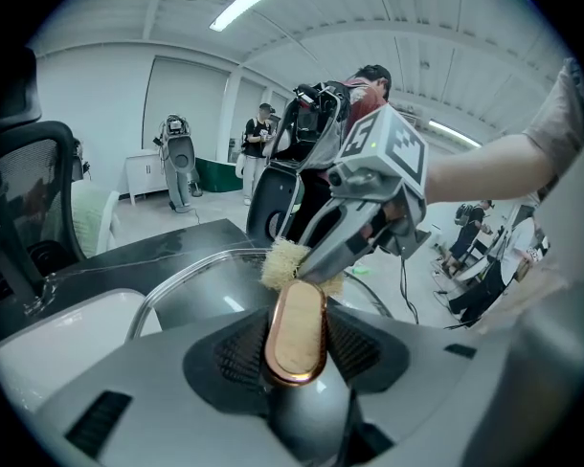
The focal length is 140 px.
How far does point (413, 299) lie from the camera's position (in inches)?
47.78

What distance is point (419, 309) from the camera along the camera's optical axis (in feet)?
3.597

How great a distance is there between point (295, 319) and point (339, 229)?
3.30 inches

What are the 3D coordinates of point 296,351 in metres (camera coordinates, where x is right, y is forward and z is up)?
(0.002, 0.067, -0.067)

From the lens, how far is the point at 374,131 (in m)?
0.097

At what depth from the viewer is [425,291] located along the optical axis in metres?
1.330

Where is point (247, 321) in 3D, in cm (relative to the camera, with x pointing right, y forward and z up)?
(-2.4, 6.9, -4.7)

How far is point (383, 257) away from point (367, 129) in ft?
6.966

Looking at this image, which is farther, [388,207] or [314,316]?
[388,207]

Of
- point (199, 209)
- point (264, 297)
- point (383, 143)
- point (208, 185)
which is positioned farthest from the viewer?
point (208, 185)

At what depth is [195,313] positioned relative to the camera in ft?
0.420

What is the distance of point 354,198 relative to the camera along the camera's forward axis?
135 millimetres

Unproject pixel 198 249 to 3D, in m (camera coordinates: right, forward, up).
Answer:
(-0.154, 0.214, -0.025)

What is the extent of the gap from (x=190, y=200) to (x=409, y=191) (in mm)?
2719

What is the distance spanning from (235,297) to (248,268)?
0.051 metres

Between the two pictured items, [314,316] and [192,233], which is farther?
[192,233]

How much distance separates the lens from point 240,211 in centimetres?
209.8

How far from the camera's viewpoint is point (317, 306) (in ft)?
0.314

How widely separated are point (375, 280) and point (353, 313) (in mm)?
1642

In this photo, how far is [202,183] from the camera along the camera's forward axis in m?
2.485

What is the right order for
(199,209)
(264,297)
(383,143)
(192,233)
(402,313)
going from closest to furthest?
(383,143) < (264,297) < (192,233) < (402,313) < (199,209)

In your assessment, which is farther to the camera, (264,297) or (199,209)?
(199,209)

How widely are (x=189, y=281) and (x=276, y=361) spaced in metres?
0.155
